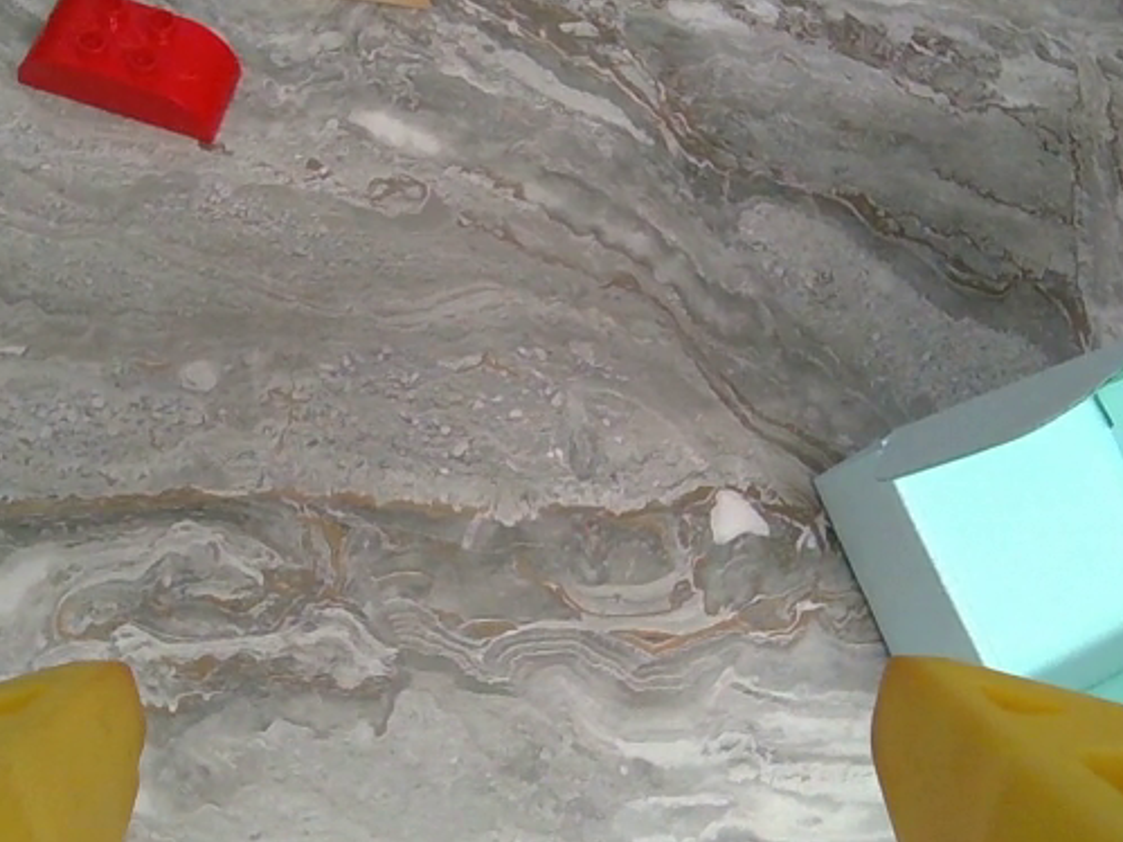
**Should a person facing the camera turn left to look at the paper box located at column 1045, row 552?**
Yes

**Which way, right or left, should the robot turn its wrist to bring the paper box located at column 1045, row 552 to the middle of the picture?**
Right

